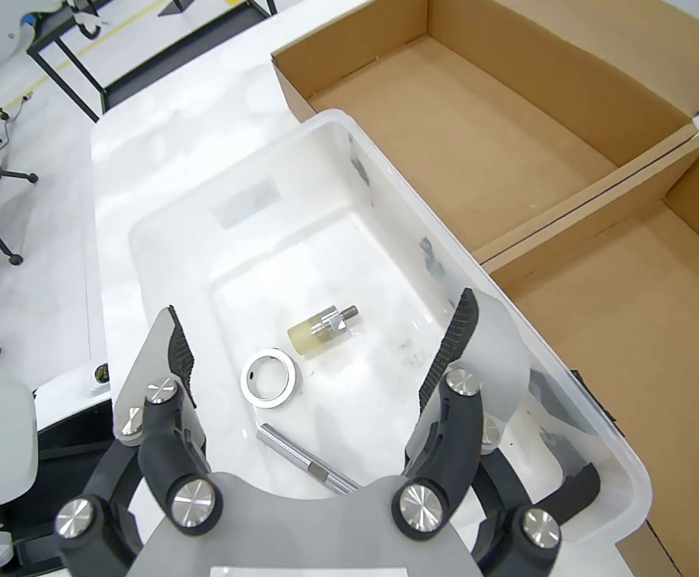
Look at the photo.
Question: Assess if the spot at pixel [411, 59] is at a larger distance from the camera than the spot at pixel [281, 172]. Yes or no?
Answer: yes

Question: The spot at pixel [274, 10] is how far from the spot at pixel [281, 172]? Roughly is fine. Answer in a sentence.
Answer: As the crow flies, the spot at pixel [281, 172] to the spot at pixel [274, 10] is 1199 mm.

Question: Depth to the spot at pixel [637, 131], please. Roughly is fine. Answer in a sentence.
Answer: The spot at pixel [637, 131] is at a depth of 250 mm.

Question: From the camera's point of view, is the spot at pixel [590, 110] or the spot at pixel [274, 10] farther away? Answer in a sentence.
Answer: Comparing the spot at pixel [590, 110] and the spot at pixel [274, 10], the more distant object is the spot at pixel [274, 10].

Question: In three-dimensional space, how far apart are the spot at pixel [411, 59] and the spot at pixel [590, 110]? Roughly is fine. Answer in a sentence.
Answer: Measured point to point, the spot at pixel [411, 59] and the spot at pixel [590, 110] are 219 mm apart.

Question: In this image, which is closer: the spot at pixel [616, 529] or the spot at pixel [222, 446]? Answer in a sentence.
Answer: Of the spot at pixel [222, 446] and the spot at pixel [616, 529], the one nearer the lens is the spot at pixel [616, 529].

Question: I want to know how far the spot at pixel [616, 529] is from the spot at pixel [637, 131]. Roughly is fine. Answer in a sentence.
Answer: The vector from the spot at pixel [616, 529] to the spot at pixel [637, 131] has a length of 289 mm.

